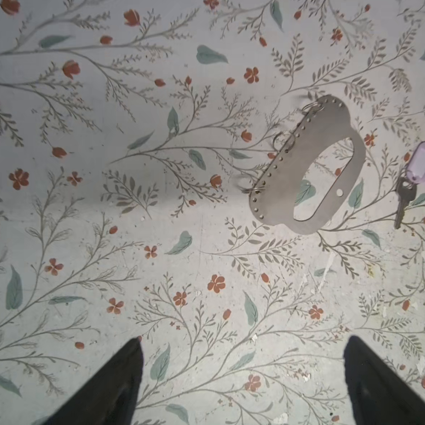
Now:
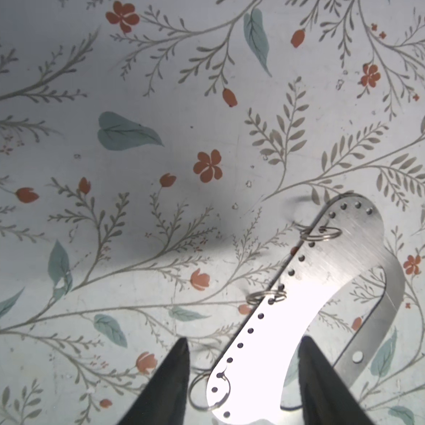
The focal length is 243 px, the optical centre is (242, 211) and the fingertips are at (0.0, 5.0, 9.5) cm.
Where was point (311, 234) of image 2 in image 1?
[308, 115]
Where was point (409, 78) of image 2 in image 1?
[358, 37]
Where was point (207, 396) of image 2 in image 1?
[250, 205]
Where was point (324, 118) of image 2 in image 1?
[313, 55]
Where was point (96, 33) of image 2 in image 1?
[198, 8]
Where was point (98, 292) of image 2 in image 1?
[192, 137]
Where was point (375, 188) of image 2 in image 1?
[343, 94]
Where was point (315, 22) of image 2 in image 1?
[306, 8]
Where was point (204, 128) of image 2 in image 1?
[250, 56]
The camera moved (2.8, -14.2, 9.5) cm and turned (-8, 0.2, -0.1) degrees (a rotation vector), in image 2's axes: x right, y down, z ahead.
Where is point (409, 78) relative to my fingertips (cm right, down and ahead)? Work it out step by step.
Match in image 1: (358, 37)
Lens distortion: small, but non-square pixels can throw off triangulation
Estimated depth ≈ 14.7 cm
Right of the camera ≈ 10.1 cm
Down from the camera ≈ -7.6 cm
From the fingertips = (right, down, depth) - fingertips = (10.1, -7.6, 14.7) - (0.0, 5.0, 9.5) = (10.1, -12.6, 5.2) cm
Between the fingers? no
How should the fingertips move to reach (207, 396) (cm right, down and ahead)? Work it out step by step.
Match in image 1: (250, 205)
Lens distortion: small
Corrected for the turn = (250, 205) rotated by (8, -0.2, 0.1) degrees = (249, 171)
Parallax in y = 171 - 396 = -225 px
Pixels from centre = 171 - 211 = -40 px
Depth = (focal length × move down - pixels from centre × move ahead) / parallax = (243 × (-14.2) - (-40) × 9.5) / (-225) = (-3450.6 - (-380)) / (-225) = -3070.6 / (-225) = 13.6 cm
Right of the camera ≈ -2.0 cm
Down from the camera ≈ 9.7 cm
From the fingertips = (right, down, depth) - fingertips = (-2.0, 9.7, 13.6) - (0.0, 5.0, 9.5) = (-2.0, 4.7, 4.1) cm
Between the fingers? no
